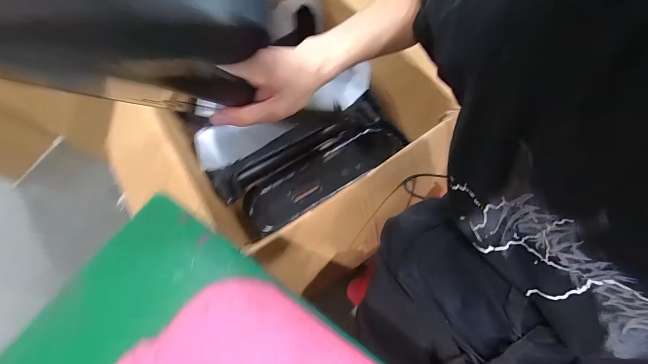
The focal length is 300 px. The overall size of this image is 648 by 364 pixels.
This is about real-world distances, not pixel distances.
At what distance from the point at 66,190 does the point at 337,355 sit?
4.665 feet

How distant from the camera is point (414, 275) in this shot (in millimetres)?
413

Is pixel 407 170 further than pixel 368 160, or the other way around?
pixel 368 160

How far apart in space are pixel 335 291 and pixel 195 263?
80.6 cm

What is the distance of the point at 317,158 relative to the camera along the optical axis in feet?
2.839

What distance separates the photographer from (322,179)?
86.6 centimetres

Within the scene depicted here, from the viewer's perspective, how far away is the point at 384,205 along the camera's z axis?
609mm

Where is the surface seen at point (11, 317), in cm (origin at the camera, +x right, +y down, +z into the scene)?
(-150.5, 65.3, 141.8)

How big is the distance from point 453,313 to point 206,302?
0.323 m

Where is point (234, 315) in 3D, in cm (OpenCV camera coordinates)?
(-7.2, 10.8, 23.8)

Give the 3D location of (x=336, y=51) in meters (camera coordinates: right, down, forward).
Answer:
(0.014, -0.137, 0.309)

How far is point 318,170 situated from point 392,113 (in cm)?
28.3

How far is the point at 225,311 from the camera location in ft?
0.784

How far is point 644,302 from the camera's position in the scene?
0.806 ft

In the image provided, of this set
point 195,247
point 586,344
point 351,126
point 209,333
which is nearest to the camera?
point 209,333

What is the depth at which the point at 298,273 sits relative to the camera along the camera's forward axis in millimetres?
553

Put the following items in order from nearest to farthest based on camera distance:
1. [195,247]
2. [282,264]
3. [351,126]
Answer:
[195,247], [282,264], [351,126]

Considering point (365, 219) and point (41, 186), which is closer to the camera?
point (365, 219)

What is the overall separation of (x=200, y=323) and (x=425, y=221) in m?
0.325

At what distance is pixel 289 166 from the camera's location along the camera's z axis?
837 mm

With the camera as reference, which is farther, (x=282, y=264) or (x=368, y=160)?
(x=368, y=160)

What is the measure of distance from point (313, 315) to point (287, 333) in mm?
25

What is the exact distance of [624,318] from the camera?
0.277 m
